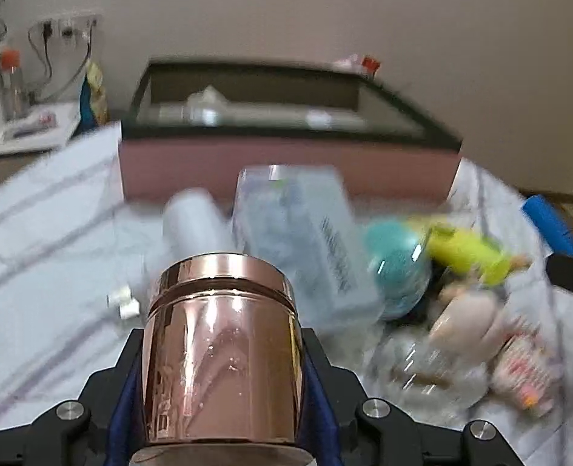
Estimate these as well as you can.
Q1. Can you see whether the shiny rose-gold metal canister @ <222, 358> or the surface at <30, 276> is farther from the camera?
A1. the surface at <30, 276>

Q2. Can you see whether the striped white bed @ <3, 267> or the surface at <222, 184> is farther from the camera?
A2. the surface at <222, 184>

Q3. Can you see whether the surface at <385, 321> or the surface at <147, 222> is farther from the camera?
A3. the surface at <147, 222>

